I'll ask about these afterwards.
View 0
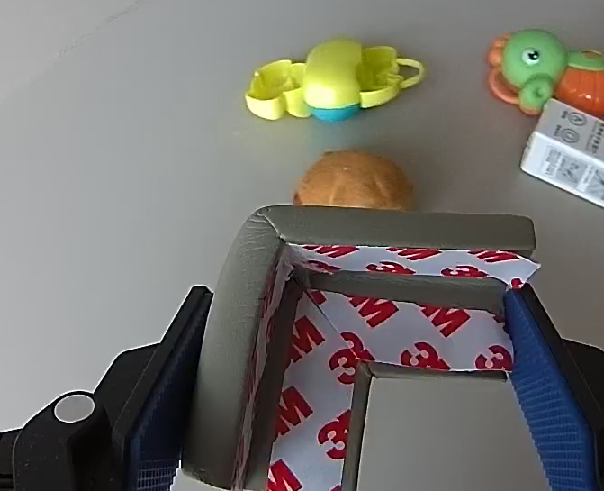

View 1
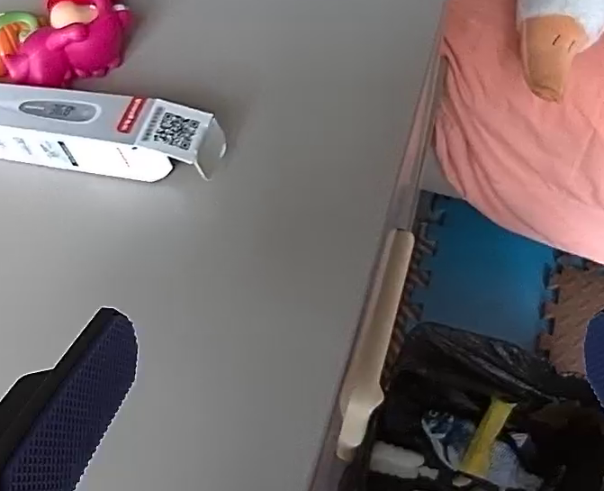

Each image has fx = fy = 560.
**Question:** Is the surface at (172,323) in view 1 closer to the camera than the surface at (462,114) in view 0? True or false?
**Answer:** True

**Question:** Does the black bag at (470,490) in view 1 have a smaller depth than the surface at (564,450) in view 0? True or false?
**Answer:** False

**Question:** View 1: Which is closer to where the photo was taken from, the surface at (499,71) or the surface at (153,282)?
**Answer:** surface at (153,282)

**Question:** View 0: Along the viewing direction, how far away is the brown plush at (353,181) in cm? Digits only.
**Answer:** 20.7

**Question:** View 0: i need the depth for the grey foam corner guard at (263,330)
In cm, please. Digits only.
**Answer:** 10.0

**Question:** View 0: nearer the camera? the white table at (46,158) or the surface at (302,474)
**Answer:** surface at (302,474)

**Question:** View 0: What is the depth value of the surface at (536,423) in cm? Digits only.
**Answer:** 9.3

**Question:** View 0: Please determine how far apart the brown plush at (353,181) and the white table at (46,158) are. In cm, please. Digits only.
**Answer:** 16.1

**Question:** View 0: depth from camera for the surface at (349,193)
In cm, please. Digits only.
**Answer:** 20.6

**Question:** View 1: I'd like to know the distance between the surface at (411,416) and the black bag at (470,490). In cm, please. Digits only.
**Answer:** 15.6

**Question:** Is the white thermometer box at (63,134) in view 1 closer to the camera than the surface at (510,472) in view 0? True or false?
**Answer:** False

